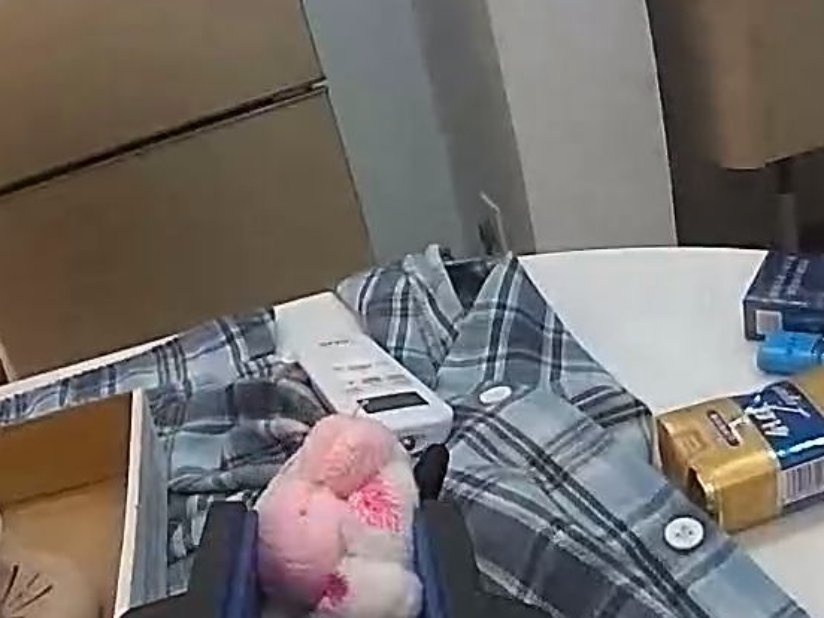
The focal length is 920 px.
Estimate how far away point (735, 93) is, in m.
1.299
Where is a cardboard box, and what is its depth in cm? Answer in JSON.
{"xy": [79, 479], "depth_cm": 40.8}
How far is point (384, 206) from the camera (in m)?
1.767
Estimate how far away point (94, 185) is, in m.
1.133
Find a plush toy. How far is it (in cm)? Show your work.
Location: (336, 512)
Edge pixels: (258, 546), (410, 541)
Apparent span = √((410 − 258)² + (546 − 541)²) = 152 px
Actual span ≈ 2.0 cm
Depth = focal length × actual span ÷ apparent span = 920 × 2.0 ÷ 152 = 12.1 cm
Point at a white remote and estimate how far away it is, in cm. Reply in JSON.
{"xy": [353, 370], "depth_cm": 39.9}
